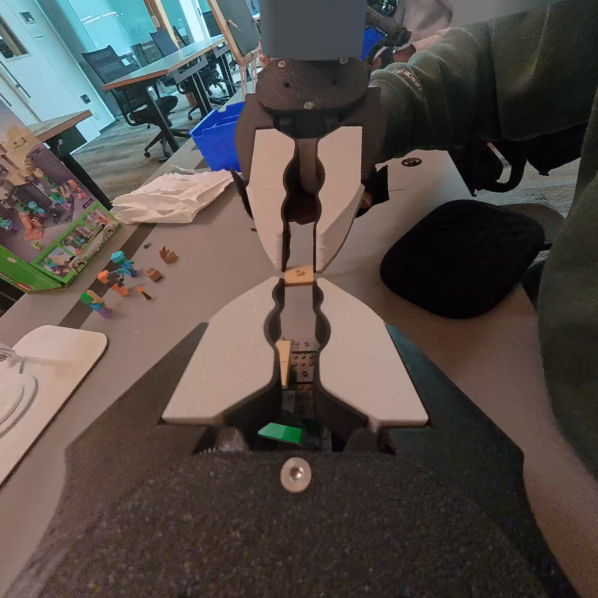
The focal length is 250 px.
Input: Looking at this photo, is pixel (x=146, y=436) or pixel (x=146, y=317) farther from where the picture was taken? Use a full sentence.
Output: Between pixel (x=146, y=436) and pixel (x=146, y=317), the more distant from the lens is pixel (x=146, y=317).
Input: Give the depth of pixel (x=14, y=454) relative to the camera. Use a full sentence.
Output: From the viewpoint of this photo, pixel (x=14, y=454) is 10.3 inches away.
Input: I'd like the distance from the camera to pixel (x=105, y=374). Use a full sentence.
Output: In camera coordinates, pixel (x=105, y=374) has a depth of 12.1 inches.
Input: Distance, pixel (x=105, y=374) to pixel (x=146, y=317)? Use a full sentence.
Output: The Euclidean distance from pixel (x=105, y=374) to pixel (x=146, y=317) measures 3.3 inches.
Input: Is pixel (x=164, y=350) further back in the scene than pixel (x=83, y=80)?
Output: no
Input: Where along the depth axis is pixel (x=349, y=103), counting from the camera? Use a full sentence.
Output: Measured from the camera, pixel (x=349, y=103) is 6.1 inches away.
